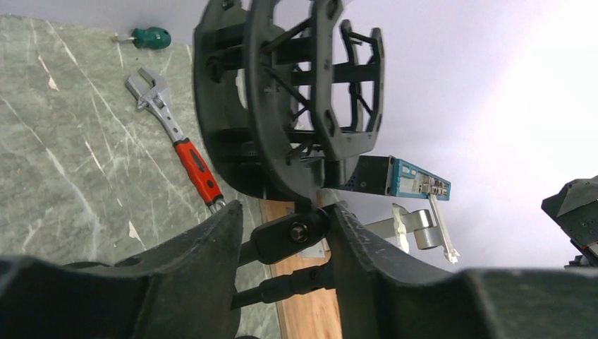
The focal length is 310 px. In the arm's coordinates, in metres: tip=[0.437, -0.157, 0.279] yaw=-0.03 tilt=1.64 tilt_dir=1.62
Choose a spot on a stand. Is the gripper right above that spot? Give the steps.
Stand: pixel (292, 231)
Spot straight below the gripper: (285, 207)
Offset right in the picture ≈ 0.008 m
Offset up in the picture ≈ -0.008 m
Picture right, in the arm's axes = (cos(yaw), sin(yaw)) = (cos(-0.03), sin(-0.03)) = (1.000, -0.030)
Picture up, in the arm's axes = (-sin(yaw), cos(yaw)) = (0.030, 1.000)
Move = offset right × picture right + offset up × picture up = 0.008 × (1.000, -0.030) + (-0.008) × (0.030, 1.000) = (0.008, -0.008) m
New position = tip + move = (0.437, -0.157) + (0.008, -0.008) = (0.445, -0.165) m
Distance to move = √(0.008² + (-0.008)²) = 0.011 m
Lined up (within 0.02 m)? 0.011 < 0.02, so yes
